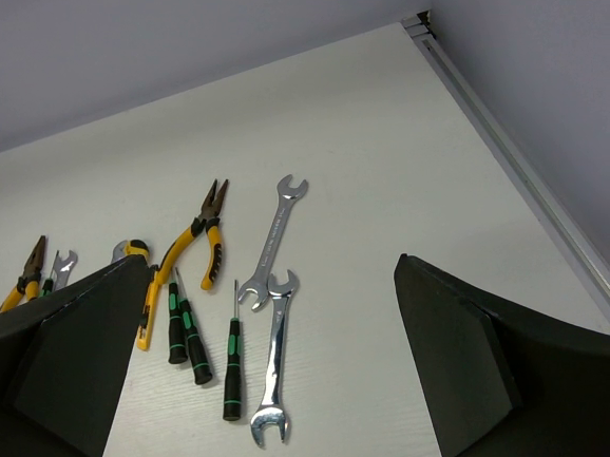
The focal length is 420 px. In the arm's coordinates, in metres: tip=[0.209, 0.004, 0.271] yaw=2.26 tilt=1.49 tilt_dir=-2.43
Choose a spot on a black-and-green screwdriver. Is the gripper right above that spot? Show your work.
Black-and-green screwdriver: pixel (233, 374)
Where the gripper would land: (351, 409)
Error right in the picture ≈ -0.106 m
Error up in the picture ≈ 0.033 m
Picture right, in the arm's axes = (cos(yaw), sin(yaw)) = (cos(2.26), sin(2.26)) = (-0.636, 0.772)
Picture up, in the arm's axes = (-sin(yaw), cos(yaw)) = (-0.772, -0.636)
Move = error right × picture right + error up × picture up = -0.106 × (-0.636, 0.772) + 0.033 × (-0.772, -0.636) = (0.042, -0.103) m
Target = tip + move = (0.209, 0.004) + (0.042, -0.103) = (0.251, -0.099) m
Distance to move = √(0.042² + (-0.103)²) = 0.111 m
Lined up (within 0.02 m)? 0.111 ≥ 0.02, so no
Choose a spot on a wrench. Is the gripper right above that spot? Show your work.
Wrench: pixel (256, 284)
Where the gripper would land: (351, 409)
Error right in the picture ≈ -0.088 m
Error up in the picture ≈ 0.129 m
Picture right, in the arm's axes = (cos(yaw), sin(yaw)) = (cos(2.26), sin(2.26)) = (-0.636, 0.772)
Picture up, in the arm's axes = (-sin(yaw), cos(yaw)) = (-0.772, -0.636)
Move = error right × picture right + error up × picture up = -0.088 × (-0.636, 0.772) + 0.129 × (-0.772, -0.636) = (-0.044, -0.150) m
Target = tip + move = (0.209, 0.004) + (-0.044, -0.150) = (0.165, -0.146) m
Distance to move = √((-0.044)² + (-0.150)²) = 0.156 m
Lined up (within 0.02 m)? 0.156 ≥ 0.02, so no
